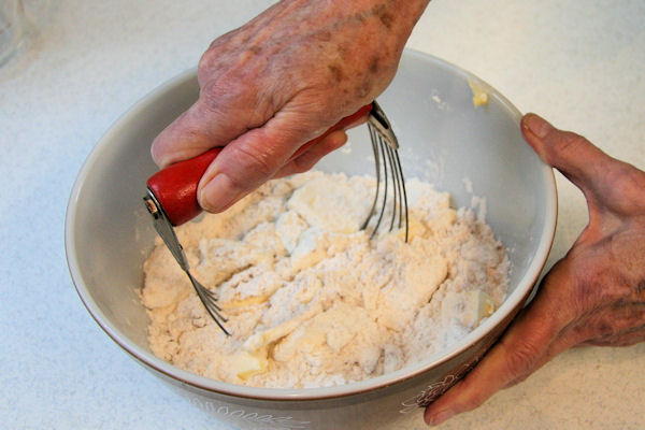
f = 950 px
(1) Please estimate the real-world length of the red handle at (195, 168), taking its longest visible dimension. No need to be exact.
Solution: 12 cm.
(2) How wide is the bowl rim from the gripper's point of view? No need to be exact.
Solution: Somewhere near 23 cm.
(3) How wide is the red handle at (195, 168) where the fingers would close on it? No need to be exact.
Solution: That'd be about 3 cm.
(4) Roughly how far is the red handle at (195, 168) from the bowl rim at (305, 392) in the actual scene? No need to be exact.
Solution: 13 cm or so.
